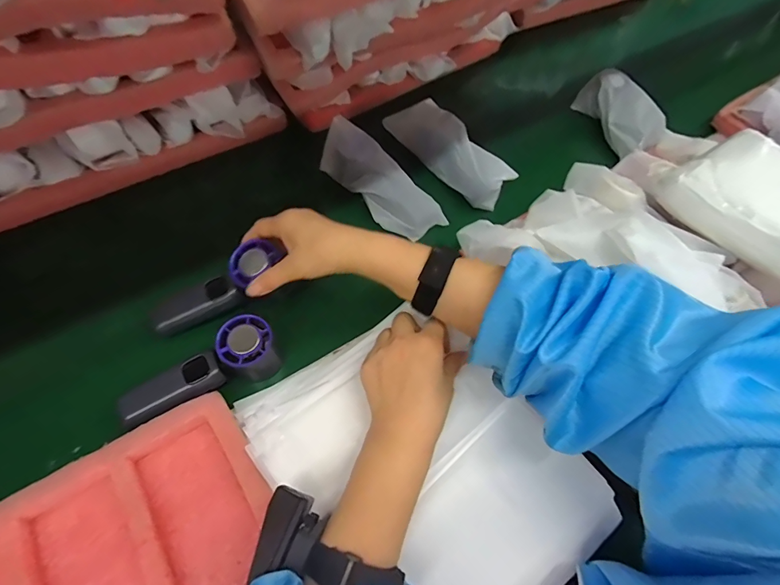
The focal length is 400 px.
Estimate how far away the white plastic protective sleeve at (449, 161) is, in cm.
57.0
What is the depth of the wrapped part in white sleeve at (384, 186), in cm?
53.1
